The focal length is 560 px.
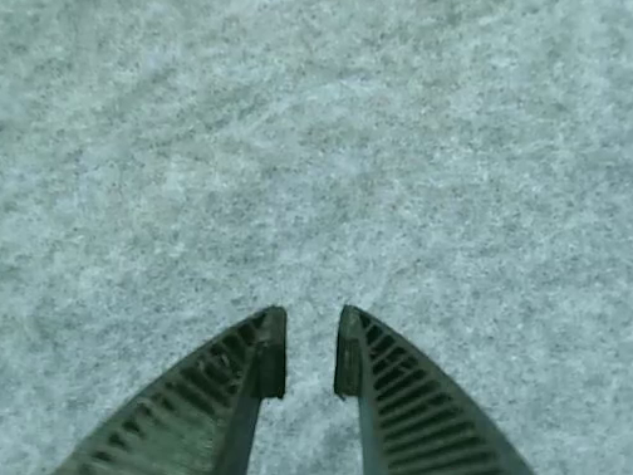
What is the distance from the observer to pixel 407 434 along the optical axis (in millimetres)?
91

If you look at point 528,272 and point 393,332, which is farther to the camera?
point 528,272

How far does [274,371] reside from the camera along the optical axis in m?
0.109

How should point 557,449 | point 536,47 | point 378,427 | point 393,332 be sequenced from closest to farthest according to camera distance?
1. point 378,427
2. point 393,332
3. point 557,449
4. point 536,47

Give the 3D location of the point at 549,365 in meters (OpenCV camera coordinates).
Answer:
(0.061, 0.033, 0.150)

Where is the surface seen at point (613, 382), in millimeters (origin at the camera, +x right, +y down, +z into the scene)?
(77, 38, 149)

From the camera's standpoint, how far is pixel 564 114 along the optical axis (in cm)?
16.2

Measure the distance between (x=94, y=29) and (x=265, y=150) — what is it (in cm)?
6.7

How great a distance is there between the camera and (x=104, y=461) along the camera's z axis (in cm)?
8.1

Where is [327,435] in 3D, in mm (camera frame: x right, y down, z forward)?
(3, 51, 150)

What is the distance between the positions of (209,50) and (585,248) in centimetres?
12.3

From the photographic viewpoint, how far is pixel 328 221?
160 millimetres

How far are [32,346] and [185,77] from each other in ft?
0.289

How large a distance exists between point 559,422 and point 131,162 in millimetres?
137

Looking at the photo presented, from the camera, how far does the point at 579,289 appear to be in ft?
0.503

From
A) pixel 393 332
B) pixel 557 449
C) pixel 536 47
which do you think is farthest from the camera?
pixel 536 47

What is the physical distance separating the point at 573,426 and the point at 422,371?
0.065m

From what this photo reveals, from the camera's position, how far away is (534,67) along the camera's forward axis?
0.543ft

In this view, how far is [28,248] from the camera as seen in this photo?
0.163 meters

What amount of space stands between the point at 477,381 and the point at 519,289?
27 mm

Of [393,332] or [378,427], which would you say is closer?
[378,427]

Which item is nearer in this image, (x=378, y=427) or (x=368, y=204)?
(x=378, y=427)

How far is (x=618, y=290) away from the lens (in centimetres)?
15.3
